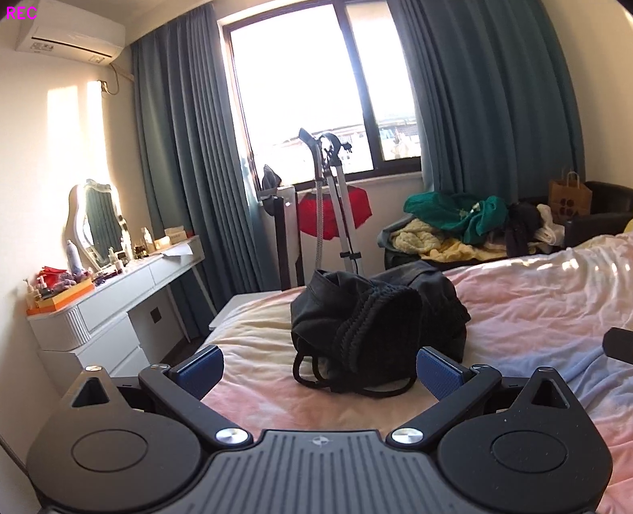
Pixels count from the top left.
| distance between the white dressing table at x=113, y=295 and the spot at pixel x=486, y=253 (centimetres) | 173 |
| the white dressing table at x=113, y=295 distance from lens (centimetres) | 112 |
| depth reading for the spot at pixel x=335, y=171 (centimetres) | 130 |
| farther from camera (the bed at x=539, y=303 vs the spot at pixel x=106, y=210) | spot at pixel x=106, y=210 |
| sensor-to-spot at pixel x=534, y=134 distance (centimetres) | 143 |
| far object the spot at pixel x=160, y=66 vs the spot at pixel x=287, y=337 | spot at pixel x=160, y=66 |
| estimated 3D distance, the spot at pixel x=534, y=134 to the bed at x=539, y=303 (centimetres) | 155 |
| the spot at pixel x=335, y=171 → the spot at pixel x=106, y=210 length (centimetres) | 141 |
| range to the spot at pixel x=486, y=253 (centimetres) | 126 |
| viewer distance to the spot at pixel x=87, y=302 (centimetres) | 96 |
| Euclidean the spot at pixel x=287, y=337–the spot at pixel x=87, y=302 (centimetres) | 95 |
